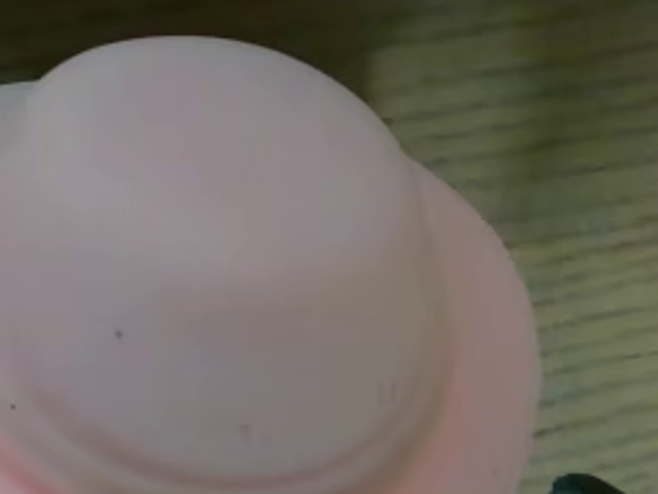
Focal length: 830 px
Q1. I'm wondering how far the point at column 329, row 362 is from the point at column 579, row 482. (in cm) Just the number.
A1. 3.8

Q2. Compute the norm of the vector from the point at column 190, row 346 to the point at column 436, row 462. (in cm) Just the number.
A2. 2.5

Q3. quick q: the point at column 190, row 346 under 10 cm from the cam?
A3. yes

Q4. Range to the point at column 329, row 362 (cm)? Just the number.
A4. 7.4

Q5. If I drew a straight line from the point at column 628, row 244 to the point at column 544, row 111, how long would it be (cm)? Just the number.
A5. 2.6

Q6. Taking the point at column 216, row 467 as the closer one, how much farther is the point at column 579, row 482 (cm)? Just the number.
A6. 2.7

